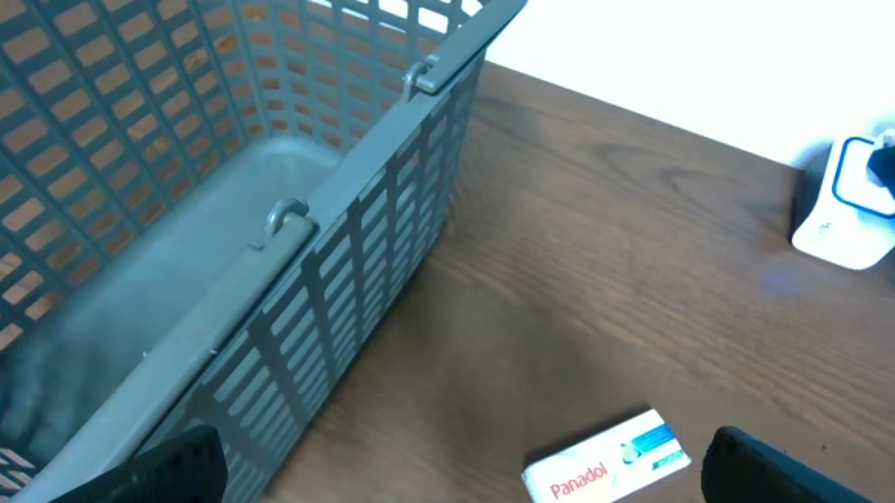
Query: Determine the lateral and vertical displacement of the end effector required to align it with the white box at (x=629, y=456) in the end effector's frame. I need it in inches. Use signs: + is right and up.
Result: (5.2, -9.1)
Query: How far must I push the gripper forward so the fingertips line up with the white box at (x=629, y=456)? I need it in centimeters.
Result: 22.4
